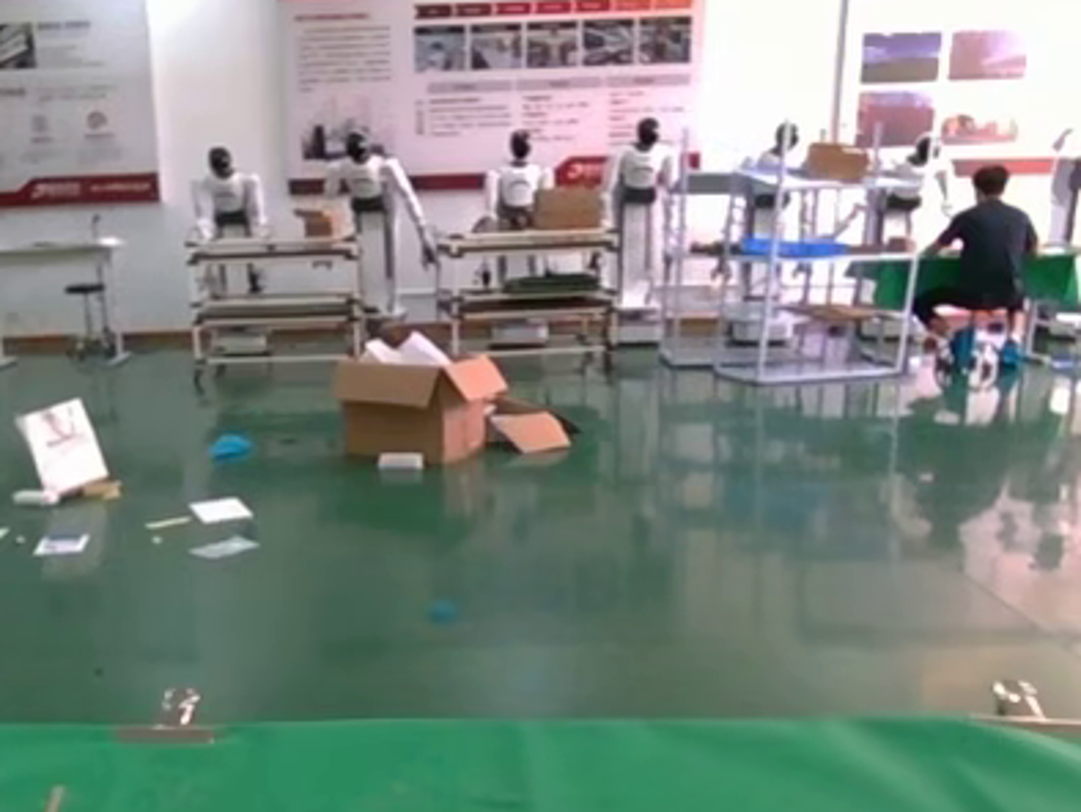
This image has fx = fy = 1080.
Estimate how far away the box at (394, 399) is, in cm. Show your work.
True span ≈ 60.2 cm
Opposite edges: (336, 393), (483, 410)
Apparent span = √((483 - 336)² + (410 - 393)²) = 148 px
Depth = focal length · true span / apparent span = 1080 · 60.2 / 148 = 439.3 cm
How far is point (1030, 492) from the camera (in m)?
4.308
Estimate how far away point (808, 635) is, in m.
3.007
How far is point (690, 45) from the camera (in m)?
6.261
